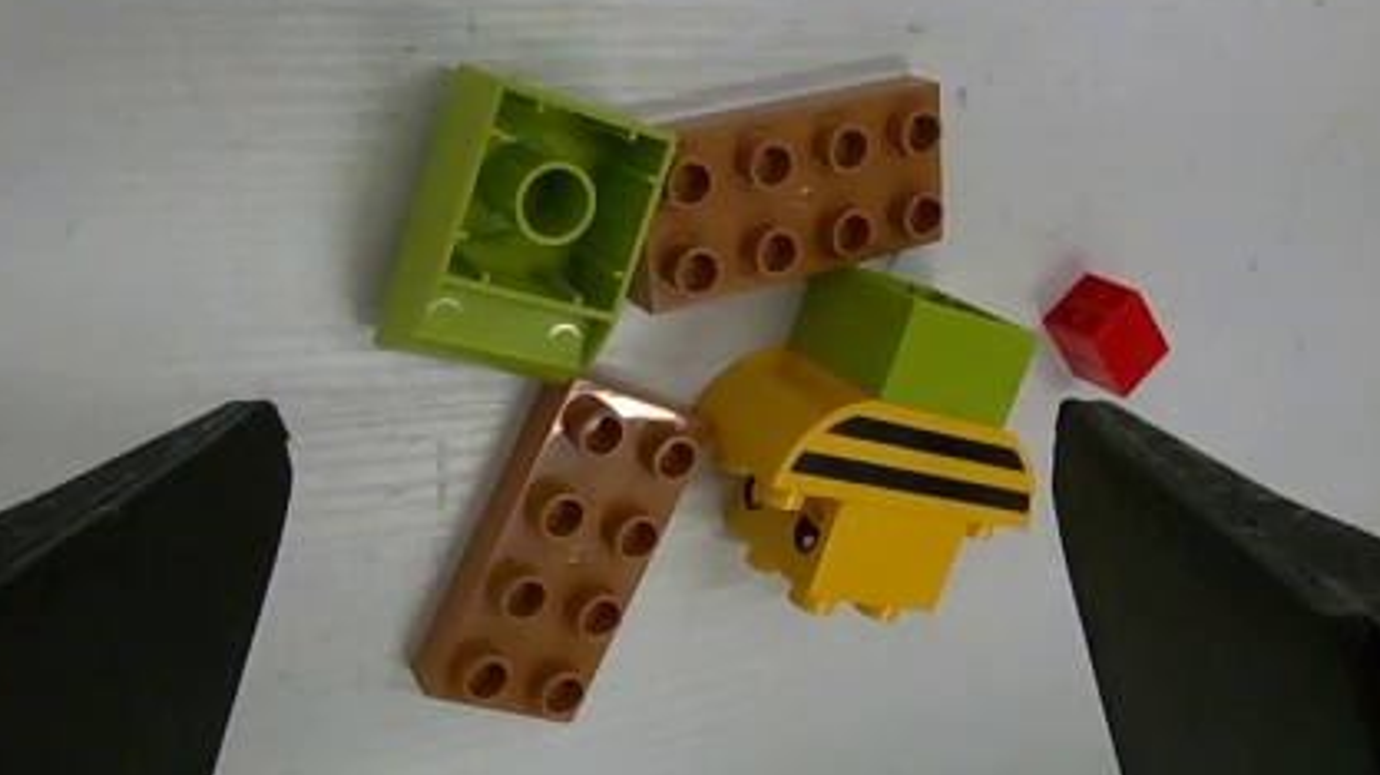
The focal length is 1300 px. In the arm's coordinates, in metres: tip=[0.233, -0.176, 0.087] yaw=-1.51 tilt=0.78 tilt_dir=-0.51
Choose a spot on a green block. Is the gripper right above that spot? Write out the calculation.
Green block: at (537, 203)
Where the gripper would land: (492, 308)
Gap right in the picture ≈ 0.009 m
Gap up in the picture ≈ 0.015 m
Picture right, in the arm's axes = (cos(yaw), sin(yaw)) = (cos(-1.51), sin(-1.51)) = (0.061, -0.998)
Picture up, in the arm's axes = (-sin(yaw), cos(yaw)) = (0.998, 0.061)
Move = gap right * picture right + gap up * picture up = 0.009 * (0.061, -0.998) + 0.015 * (0.998, 0.061) = (0.016, -0.008) m
Goal = tip + move = (0.233, -0.176) + (0.016, -0.008) = (0.249, -0.184) m
Distance to move = sqrt(0.016^2 + (-0.008)^2) = 0.018 m
Lined up (within 0.02 m)? 0.018 < 0.02, so yes
